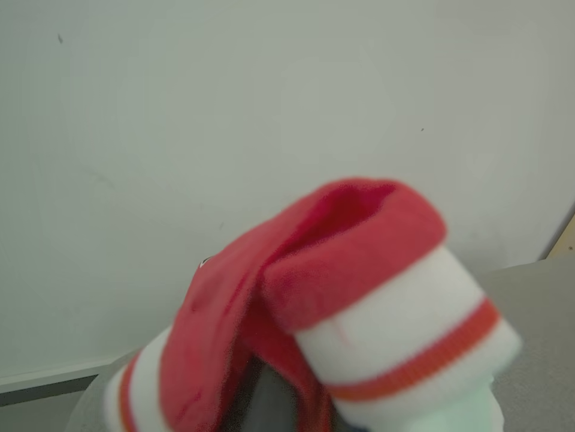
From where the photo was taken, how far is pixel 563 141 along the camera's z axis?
23.27 inches

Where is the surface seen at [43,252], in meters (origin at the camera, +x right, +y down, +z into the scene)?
(-0.336, 0.051, 0.426)

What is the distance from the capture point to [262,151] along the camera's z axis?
44.6cm

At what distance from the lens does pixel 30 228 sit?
407 millimetres

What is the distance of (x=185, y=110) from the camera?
0.395 metres

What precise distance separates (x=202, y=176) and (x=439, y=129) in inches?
15.95

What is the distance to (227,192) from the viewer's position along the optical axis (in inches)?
18.16

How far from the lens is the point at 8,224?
0.397m

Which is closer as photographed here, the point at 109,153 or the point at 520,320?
the point at 520,320

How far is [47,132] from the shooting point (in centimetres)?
36.6

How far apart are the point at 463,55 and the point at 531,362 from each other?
0.448 meters

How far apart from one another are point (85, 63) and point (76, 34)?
2.7 cm

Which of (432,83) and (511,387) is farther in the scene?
(432,83)

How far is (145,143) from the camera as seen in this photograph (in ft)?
1.314

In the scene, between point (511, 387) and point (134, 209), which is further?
point (134, 209)

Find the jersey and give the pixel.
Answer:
(325, 270)

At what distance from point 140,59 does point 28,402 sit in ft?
2.068

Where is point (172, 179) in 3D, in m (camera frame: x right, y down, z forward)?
(-0.159, -0.050, 0.430)
